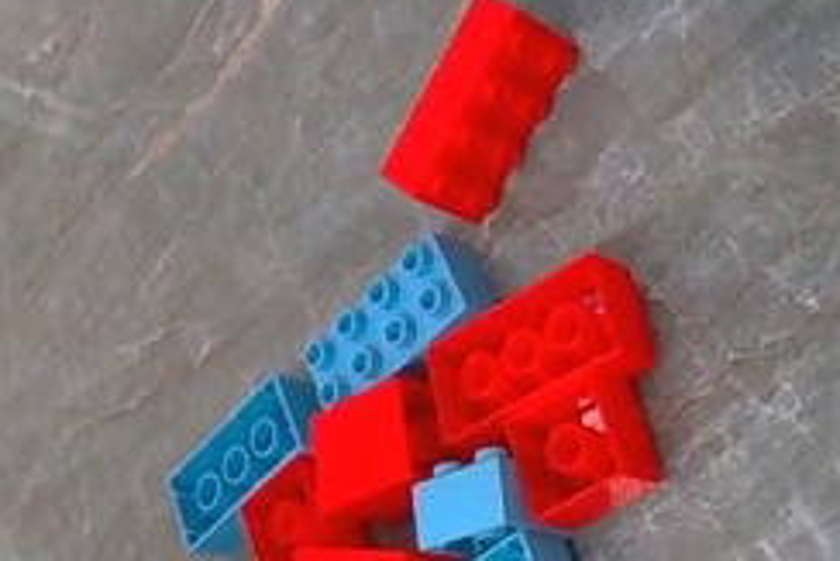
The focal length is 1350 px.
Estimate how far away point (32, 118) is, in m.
0.636
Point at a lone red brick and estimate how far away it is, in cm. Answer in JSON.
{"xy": [480, 101], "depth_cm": 39.9}
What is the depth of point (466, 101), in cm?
39.8
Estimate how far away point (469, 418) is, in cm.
39.2
